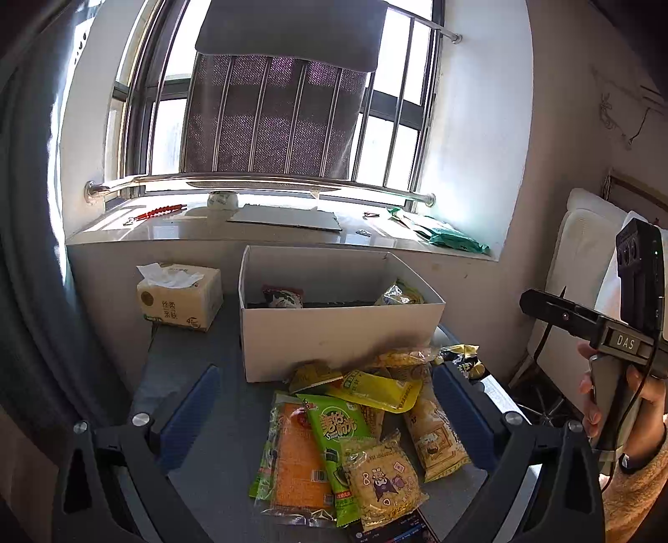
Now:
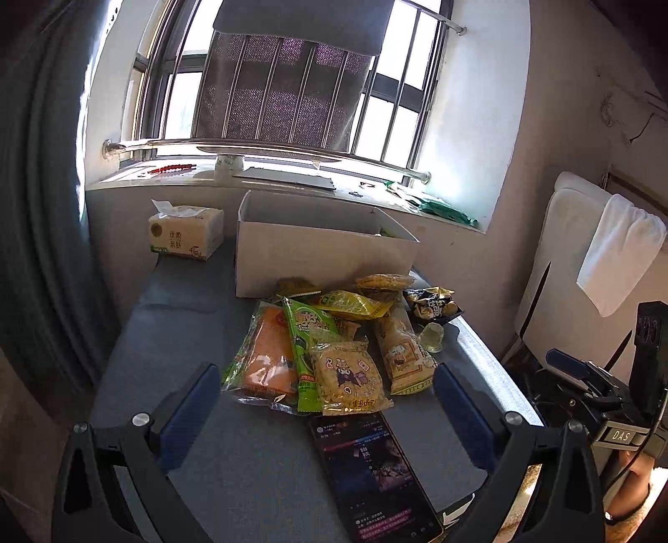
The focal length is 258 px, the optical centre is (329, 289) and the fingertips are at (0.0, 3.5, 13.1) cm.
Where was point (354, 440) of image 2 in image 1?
[393, 538]
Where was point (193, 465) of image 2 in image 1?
out of view
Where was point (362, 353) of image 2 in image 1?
[396, 453]
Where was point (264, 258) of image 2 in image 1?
[274, 346]
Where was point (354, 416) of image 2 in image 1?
[393, 522]
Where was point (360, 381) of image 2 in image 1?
[397, 486]
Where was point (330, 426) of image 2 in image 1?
[368, 530]
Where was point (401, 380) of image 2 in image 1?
[434, 468]
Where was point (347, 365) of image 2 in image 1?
[383, 473]
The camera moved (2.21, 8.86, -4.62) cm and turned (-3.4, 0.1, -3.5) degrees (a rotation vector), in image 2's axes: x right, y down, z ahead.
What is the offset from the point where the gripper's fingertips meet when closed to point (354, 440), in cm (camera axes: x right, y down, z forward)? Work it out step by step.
In image 1: (393, 538)
Lens distortion: too large to triangulate
Depth ≈ 20.9 cm
Right of the camera ≈ 2.4 cm
Down from the camera ≈ 14.0 cm
From the fingertips = (right, down, depth) - fingertips = (2.4, 14.0, 20.9) - (0.0, 3.5, 13.1) = (2.4, 10.5, 7.8) cm
Between the fingers? no
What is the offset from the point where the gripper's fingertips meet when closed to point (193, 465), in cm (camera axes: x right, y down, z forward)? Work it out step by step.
In image 1: out of view, so can't triangulate
Depth ≈ 15.8 cm
Right of the camera ≈ -11.5 cm
Down from the camera ≈ 14.9 cm
From the fingertips = (right, down, depth) - fingertips = (-11.5, 14.9, 15.8) - (0.0, 3.5, 13.1) = (-11.5, 11.4, 2.7) cm
Between the fingers? no
